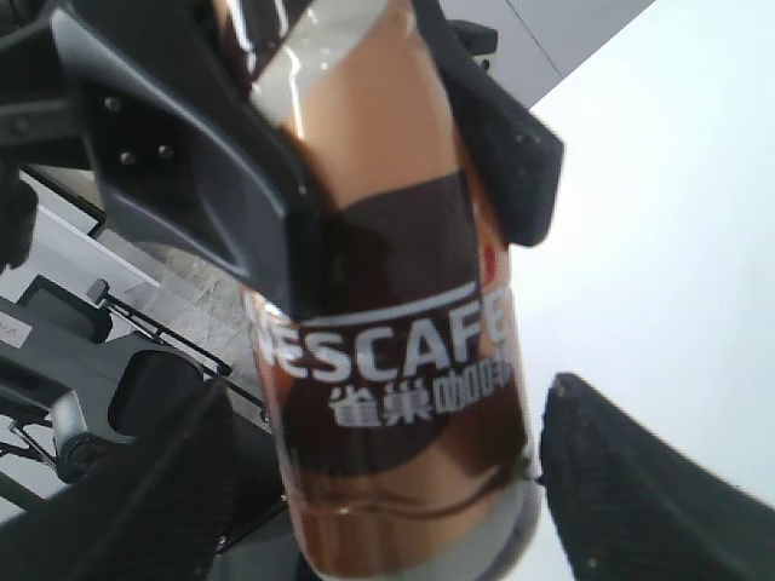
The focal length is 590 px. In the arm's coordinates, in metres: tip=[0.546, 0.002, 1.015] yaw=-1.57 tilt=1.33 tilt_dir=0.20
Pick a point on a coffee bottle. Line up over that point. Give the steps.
Coffee bottle: at (394, 393)
Spot straight below the gripper: (383, 392)
Gap right in the picture: about 0.009 m
Gap up in the picture: about -0.009 m
Picture right, in the arm's axes = (cos(yaw), sin(yaw)) = (cos(-1.57), sin(-1.57)) = (0.001, -1.000)
Picture up, in the arm's axes = (-sin(yaw), cos(yaw)) = (1.000, 0.001)
Move = gap right * picture right + gap up * picture up = 0.009 * (0.001, -1.000) + (-0.009) * (1.000, 0.001) = (-0.009, -0.009) m
New position = tip + move = (0.546, 0.002) + (-0.009, -0.009) = (0.537, -0.007) m
Length of the move = sqrt((-0.009)^2 + (-0.009)^2) = 0.013 m
Lined up before the move (within 0.02 m)? 0.013 < 0.02, so yes
